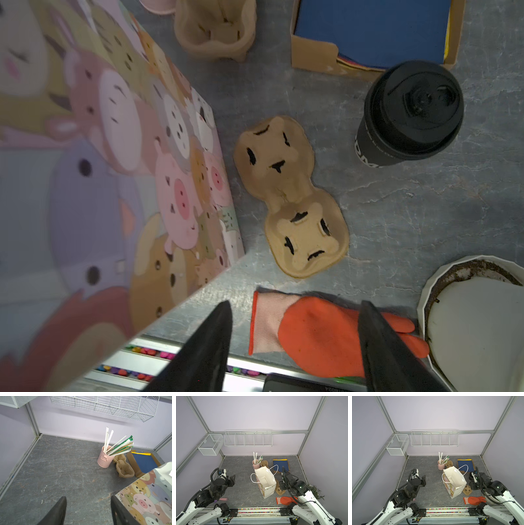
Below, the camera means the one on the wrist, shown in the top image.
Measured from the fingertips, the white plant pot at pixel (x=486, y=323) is 22.4 cm away.
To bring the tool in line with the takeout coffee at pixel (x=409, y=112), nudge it right.
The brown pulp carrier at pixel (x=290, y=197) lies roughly 19.5 cm from the fingertips.
